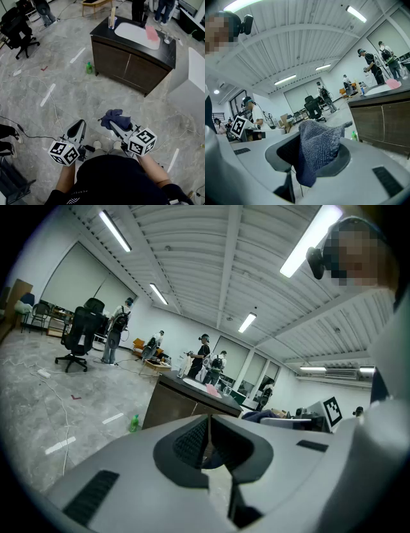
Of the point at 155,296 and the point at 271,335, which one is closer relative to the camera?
the point at 271,335

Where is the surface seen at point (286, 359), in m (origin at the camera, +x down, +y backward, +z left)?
(-0.422, -3.813, -3.779)

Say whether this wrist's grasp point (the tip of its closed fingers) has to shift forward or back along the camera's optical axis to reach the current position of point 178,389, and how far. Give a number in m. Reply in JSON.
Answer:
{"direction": "forward", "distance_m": 0.666}

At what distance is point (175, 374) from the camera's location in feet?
3.351

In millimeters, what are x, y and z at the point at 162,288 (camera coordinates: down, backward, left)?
(-2919, -2763, 1602)

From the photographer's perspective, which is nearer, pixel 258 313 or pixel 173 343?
pixel 258 313

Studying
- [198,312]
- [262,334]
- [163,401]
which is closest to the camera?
[163,401]

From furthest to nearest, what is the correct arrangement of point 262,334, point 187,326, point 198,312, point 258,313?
1. point 187,326
2. point 198,312
3. point 262,334
4. point 258,313

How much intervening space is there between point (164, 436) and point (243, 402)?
4.725 meters

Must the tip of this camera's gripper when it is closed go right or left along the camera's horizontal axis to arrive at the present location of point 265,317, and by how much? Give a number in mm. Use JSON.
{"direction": "right", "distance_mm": 1636}

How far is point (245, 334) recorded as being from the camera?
3.821 metres

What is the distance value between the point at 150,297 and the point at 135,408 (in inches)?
204.10

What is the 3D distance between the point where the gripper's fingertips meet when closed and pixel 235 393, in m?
3.853

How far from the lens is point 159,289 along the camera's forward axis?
111.58 inches

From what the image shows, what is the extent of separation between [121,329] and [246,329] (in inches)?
158.97

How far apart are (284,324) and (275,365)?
9.044ft

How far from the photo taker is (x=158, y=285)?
8.696 feet

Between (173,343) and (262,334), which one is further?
(173,343)

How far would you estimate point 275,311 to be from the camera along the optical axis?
1.902m

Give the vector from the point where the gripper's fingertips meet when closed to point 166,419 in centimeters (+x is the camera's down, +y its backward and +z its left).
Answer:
(41.3, -67.5, 37.2)

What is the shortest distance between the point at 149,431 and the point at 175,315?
5.187 metres

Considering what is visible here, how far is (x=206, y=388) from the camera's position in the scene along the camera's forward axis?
1100 millimetres

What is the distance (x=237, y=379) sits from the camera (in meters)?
4.311

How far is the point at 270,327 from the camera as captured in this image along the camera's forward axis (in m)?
2.584

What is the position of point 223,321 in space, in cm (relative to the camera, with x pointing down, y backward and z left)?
(-191.1, -365.6, -67.5)

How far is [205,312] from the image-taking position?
11.829 feet

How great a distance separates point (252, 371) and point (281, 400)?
7.065ft
